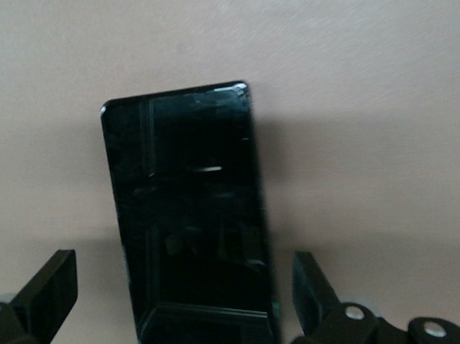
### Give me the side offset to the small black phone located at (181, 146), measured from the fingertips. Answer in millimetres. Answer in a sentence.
The left/right displacement of the small black phone relative to the tool tip is 2 millimetres to the left.

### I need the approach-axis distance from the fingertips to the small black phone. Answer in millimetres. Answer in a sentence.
Depth-wise, along the approach, the small black phone lies in front of the fingers by 8 millimetres.

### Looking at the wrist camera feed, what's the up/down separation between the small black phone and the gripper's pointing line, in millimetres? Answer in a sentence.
Seen from the wrist camera, the small black phone sits off the gripper axis vertically, at 50 millimetres up.

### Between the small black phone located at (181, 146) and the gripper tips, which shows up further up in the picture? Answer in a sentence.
In the picture, the small black phone located at (181, 146) appears further up.

